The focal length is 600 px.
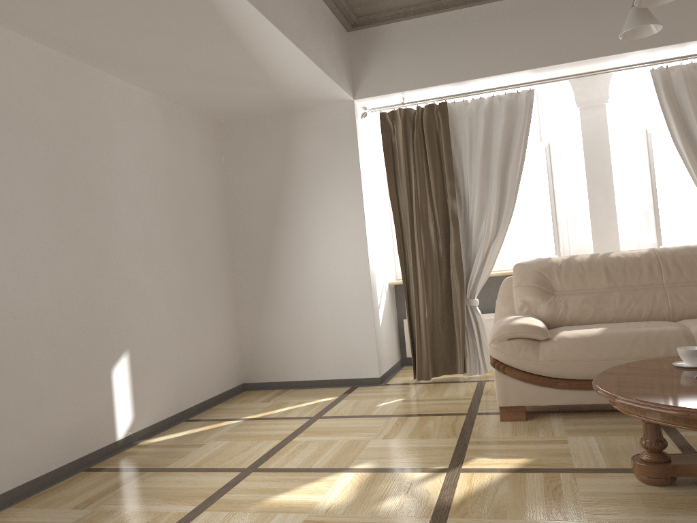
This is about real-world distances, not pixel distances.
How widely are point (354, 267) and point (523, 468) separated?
2510mm

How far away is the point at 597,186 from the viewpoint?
4871 millimetres

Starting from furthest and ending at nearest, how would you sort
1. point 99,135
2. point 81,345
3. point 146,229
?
point 146,229, point 99,135, point 81,345

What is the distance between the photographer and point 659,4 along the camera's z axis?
7.40ft

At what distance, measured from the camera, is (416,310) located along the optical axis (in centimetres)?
482

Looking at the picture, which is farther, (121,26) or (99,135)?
(99,135)

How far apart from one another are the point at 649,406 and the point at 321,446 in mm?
1763

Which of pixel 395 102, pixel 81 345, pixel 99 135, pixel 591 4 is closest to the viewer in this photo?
pixel 81 345

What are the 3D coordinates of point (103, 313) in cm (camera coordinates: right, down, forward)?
(-144, 31, 354)

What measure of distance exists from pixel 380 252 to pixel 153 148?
2.10 metres

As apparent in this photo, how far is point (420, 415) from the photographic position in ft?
12.2

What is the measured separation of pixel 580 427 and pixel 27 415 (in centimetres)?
280

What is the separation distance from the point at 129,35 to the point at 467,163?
8.74 feet

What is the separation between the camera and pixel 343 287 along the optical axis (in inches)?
193

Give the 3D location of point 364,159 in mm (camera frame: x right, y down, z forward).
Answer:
(133, -848, 5029)

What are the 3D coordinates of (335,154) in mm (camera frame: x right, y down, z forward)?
(-108, -868, 4919)

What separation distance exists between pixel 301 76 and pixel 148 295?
1.82 metres

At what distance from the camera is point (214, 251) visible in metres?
4.88

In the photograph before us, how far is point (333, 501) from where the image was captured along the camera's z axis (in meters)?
2.46

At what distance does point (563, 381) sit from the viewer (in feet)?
10.9

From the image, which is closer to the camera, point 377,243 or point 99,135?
point 99,135

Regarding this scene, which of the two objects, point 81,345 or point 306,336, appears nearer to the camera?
point 81,345

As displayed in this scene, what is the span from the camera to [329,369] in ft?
16.2
